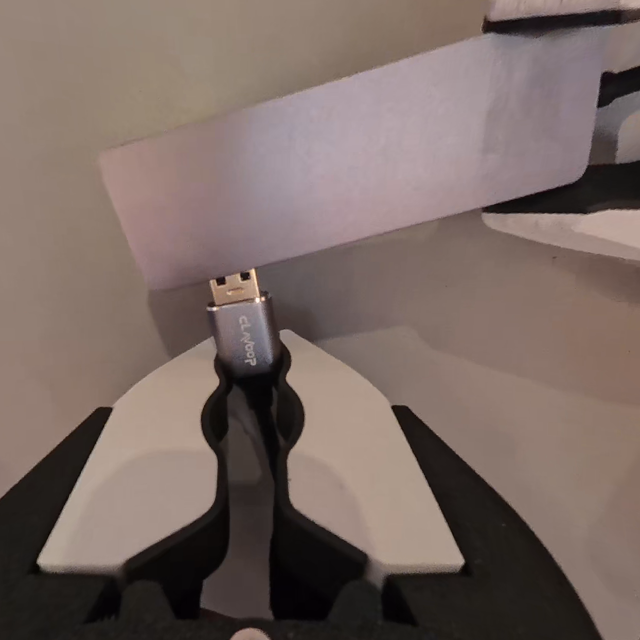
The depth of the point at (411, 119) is 0.09 m.
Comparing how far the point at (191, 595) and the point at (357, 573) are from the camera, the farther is the point at (191, 595).
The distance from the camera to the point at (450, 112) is 0.09 m.
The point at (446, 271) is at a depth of 0.17 m.
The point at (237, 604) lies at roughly 0.14 m from the camera.
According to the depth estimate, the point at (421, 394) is 0.16 m from the camera.
